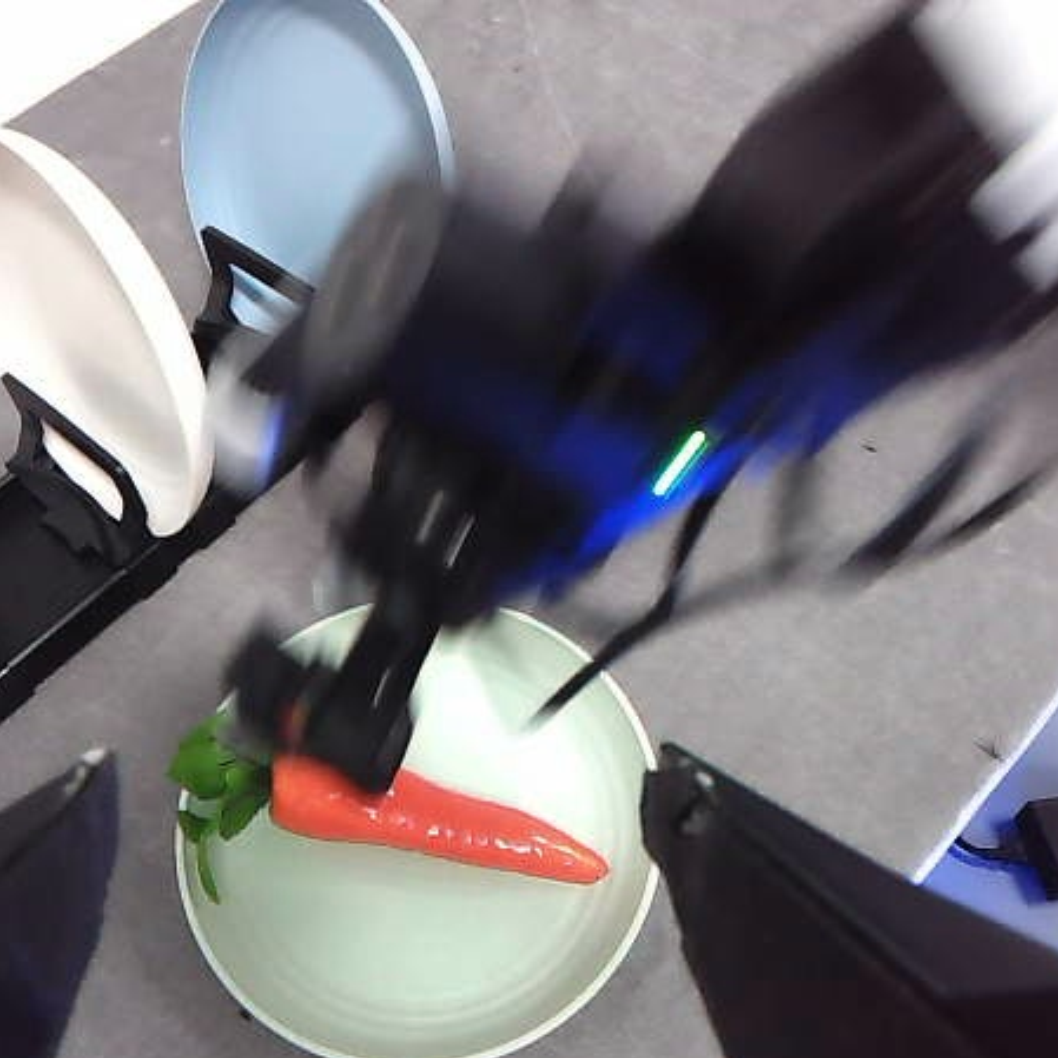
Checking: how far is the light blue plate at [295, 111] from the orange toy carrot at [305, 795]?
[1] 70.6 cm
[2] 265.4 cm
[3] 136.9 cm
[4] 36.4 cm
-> [4] 36.4 cm
